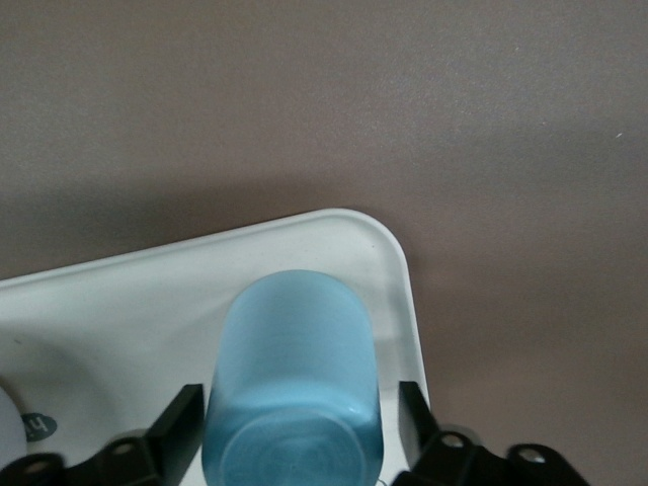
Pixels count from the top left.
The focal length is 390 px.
What lateral offset do the fingertips have to make up to be aligned with the tray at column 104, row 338?
[A] 9.9cm right
[B] 9.9cm left
B
Tell me the along-axis distance from the gripper's tips to the tray. Measure in centimetres.
2.8cm.
Measure how far the tray sits above or below the gripper's centerline in the wrist view. Measure in centimetres.
1.5cm up.
